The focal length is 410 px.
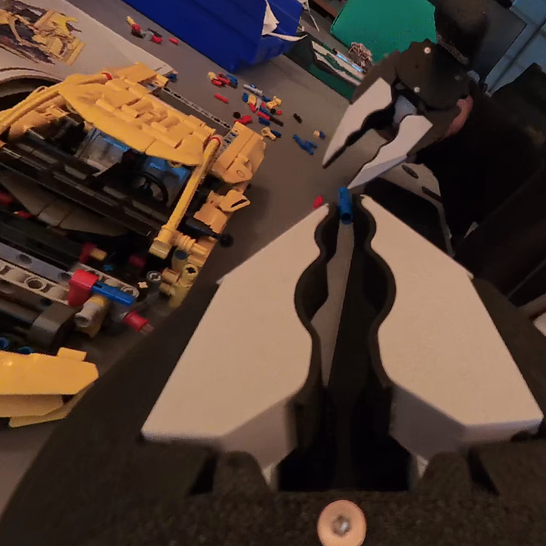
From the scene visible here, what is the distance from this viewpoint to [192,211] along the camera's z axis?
0.240 meters

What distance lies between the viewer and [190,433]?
0.229 feet

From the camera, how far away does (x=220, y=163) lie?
0.268m

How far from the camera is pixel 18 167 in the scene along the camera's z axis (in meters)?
0.195

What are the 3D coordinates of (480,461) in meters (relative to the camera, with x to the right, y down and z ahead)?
(0.031, 0.028, 0.058)

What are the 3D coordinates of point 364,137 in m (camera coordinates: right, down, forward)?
(0.155, -0.225, 0.640)

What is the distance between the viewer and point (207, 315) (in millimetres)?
91

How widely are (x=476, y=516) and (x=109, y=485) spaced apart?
0.050 metres

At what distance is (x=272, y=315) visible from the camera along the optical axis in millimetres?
89

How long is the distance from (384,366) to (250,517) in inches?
1.28

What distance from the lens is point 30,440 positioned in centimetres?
16.9

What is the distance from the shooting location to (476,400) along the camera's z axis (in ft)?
0.215

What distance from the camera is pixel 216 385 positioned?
0.076 m

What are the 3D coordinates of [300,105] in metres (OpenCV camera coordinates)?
(0.046, -0.253, 0.597)

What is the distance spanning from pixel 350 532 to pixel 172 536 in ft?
0.071
